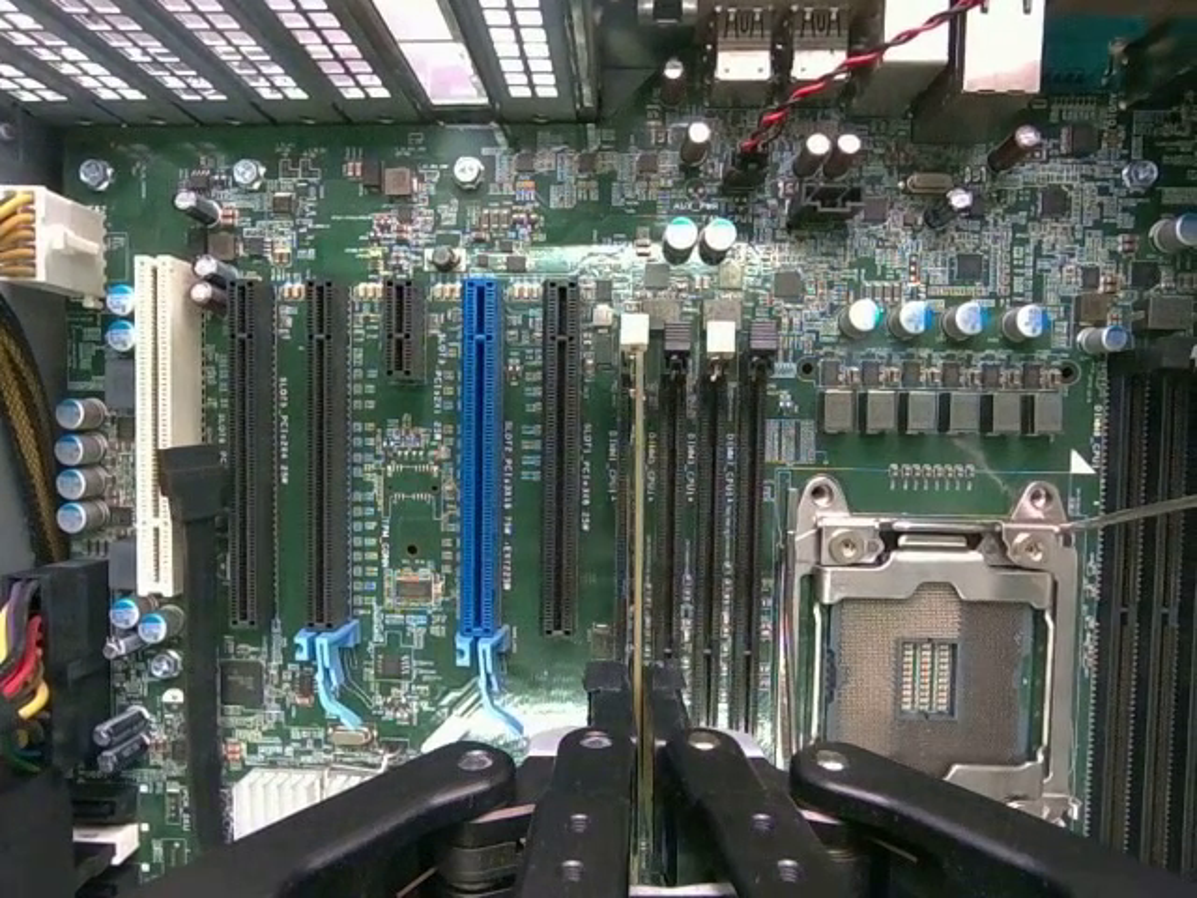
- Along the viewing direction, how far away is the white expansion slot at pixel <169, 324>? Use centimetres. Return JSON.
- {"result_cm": 18.2}
